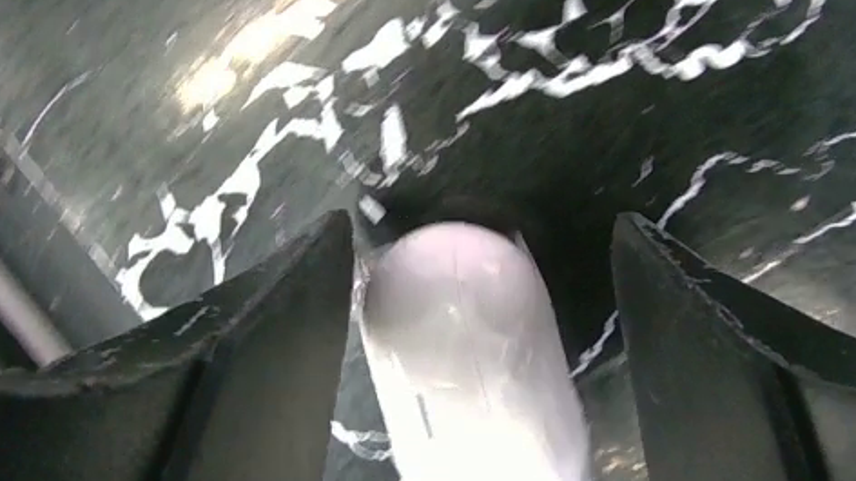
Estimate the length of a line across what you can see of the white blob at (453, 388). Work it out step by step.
Actual span ≈ 3.7 cm
Edges: (381, 409), (562, 357)
Span in the image = √((562 − 381)² + (409 − 357)²) = 188 px
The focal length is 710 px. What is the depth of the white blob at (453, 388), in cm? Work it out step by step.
Depth = focal length × actual span ÷ span in the image = 710 × 3.7 ÷ 188 = 14.0 cm
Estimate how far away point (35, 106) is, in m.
0.168
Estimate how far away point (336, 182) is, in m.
0.160
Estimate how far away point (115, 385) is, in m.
0.062
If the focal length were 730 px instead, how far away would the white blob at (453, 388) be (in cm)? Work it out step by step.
Depth = focal length × actual span ÷ span in the image = 730 × 3.7 ÷ 188 = 14.4 cm
